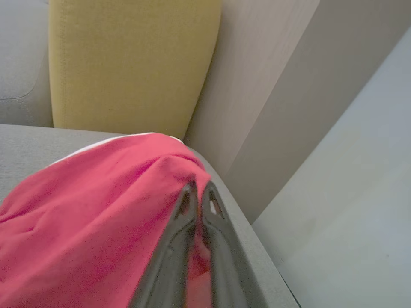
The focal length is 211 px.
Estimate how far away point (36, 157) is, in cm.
26.9
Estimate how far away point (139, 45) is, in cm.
36.1
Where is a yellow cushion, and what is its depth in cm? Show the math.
Pixel: (129, 64)
Edge pixels: (49, 69), (208, 69)
Span in pixels = 208 - 49 = 159 px
Real span ≈ 30.2 cm
Distance = focal length · real span / span in pixels = 211 · 30.2 / 159 = 40.1 cm
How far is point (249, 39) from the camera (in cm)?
36.0
